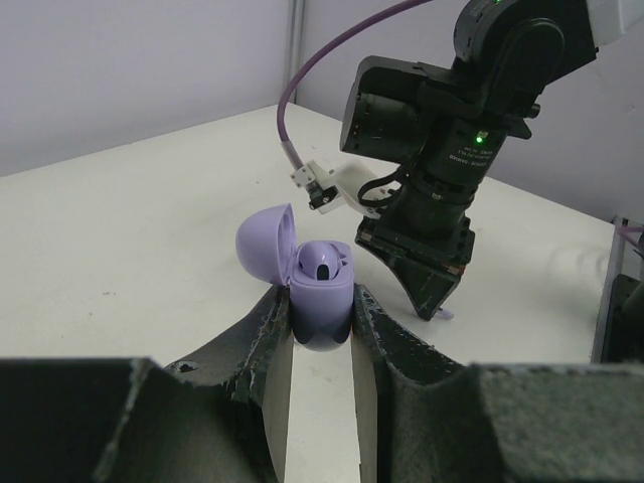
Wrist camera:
- Next: the spot at pixel column 403, row 273 or the spot at pixel column 512, row 75, which is closer to the camera?
= spot at pixel column 512, row 75
- Say which is more distant from the camera: the spot at pixel column 73, row 96 or the spot at pixel column 509, row 122.
= spot at pixel column 73, row 96
- From this vantage point, how far off is the spot at pixel column 455, row 94? I need it in centimeters. Digits only.
= 27
- Report the point-to-point distance between the spot at pixel column 509, row 122 and the spot at pixel column 94, row 385. I need it in centimeters. Digits only.
= 30
- Depth check: is the spot at pixel column 94, row 385 in front of the spot at pixel column 420, row 133 from the camera's point of view? Write 1 for yes and 0 for no.
= 1
- how far between the spot at pixel column 512, row 75 and the spot at pixel column 73, row 96
I need it in centimeters. Digits only.
= 60
